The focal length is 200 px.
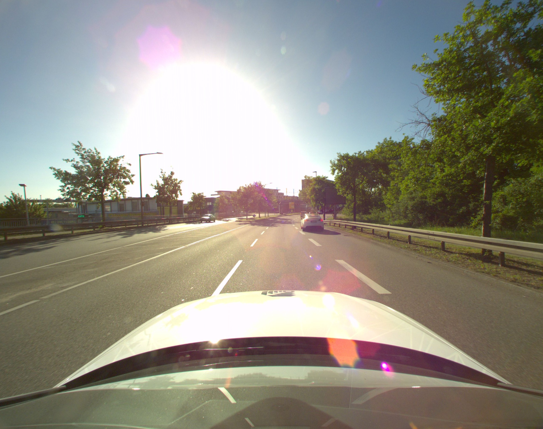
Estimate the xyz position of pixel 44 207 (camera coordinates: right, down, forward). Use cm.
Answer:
(-3837, -97, 3373)

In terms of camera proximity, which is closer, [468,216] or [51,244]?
[51,244]

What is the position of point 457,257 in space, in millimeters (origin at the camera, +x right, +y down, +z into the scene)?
(5498, 1333, 6147)

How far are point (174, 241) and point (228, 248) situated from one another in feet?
14.7

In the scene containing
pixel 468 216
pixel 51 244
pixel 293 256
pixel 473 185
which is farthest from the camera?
pixel 473 185

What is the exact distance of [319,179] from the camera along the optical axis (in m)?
29.3

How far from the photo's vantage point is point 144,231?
18.9m

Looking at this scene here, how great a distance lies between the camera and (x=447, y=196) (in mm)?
15133

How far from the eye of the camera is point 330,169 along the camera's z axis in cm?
1836

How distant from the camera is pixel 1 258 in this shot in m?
7.42

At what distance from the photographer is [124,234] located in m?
16.1

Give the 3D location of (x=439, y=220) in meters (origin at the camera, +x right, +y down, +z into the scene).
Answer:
(11.39, 0.48, 14.08)

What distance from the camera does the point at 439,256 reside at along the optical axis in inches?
257

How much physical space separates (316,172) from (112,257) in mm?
31118

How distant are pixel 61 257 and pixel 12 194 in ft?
128

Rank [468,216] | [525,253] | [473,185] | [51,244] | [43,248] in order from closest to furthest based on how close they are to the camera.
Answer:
1. [525,253]
2. [43,248]
3. [51,244]
4. [468,216]
5. [473,185]

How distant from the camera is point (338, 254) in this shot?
7.71m

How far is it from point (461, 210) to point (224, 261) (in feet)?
53.3

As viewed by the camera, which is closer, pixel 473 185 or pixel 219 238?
pixel 219 238

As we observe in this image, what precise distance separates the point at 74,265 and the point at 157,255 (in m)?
2.26

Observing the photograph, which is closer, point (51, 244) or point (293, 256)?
point (293, 256)

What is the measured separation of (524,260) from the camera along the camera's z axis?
5629mm

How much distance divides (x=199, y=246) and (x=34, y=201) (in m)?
41.0
